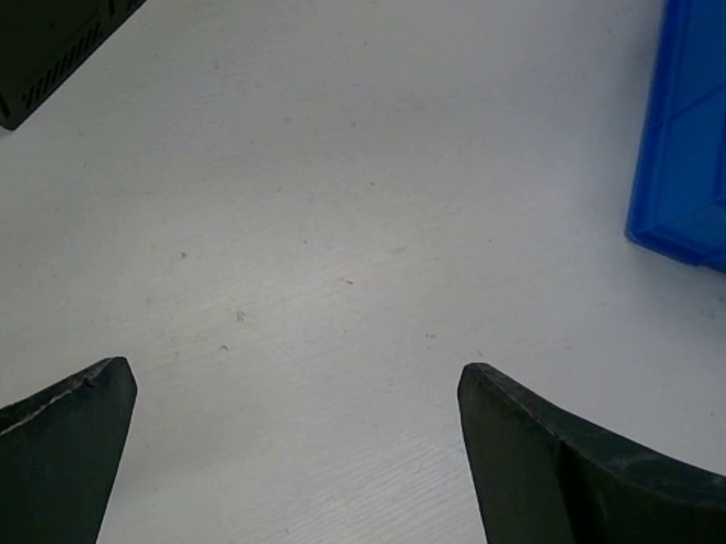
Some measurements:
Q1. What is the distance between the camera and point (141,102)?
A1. ~0.335 m.

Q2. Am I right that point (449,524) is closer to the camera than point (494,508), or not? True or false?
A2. False.

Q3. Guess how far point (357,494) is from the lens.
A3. ~0.318 m.

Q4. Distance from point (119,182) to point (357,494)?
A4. ~0.214 m.

